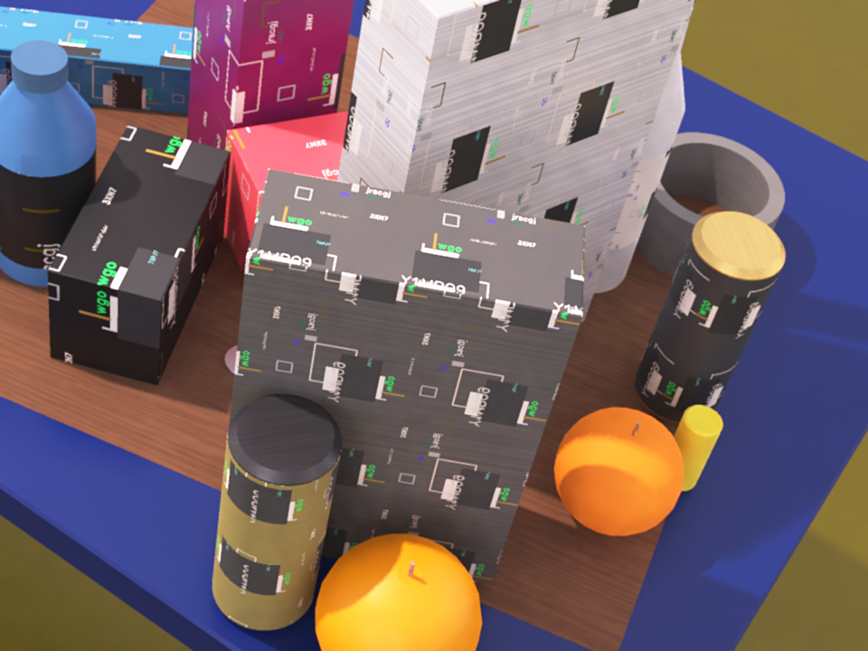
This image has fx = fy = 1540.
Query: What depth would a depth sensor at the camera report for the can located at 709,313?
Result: Maybe 85.8cm.
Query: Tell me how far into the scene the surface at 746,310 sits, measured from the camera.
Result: Looks like 85.6cm.
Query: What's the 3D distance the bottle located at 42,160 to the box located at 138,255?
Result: 7.5cm
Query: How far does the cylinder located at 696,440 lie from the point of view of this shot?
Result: About 86.1cm.
